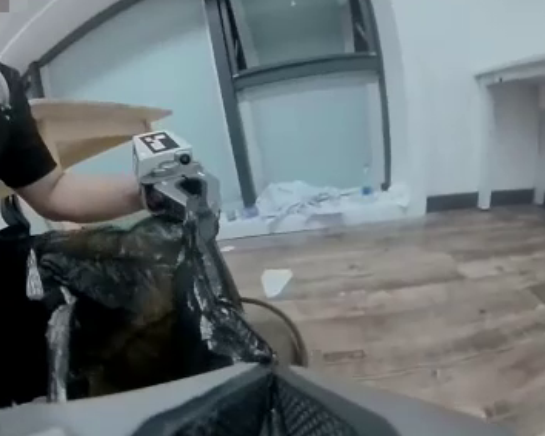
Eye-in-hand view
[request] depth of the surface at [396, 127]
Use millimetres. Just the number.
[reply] 1236
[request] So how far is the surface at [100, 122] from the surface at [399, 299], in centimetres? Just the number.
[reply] 122.2
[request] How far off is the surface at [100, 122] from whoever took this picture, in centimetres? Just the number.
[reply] 76.6
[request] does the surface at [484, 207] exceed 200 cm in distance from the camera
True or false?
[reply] False
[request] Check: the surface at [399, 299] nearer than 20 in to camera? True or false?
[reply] False
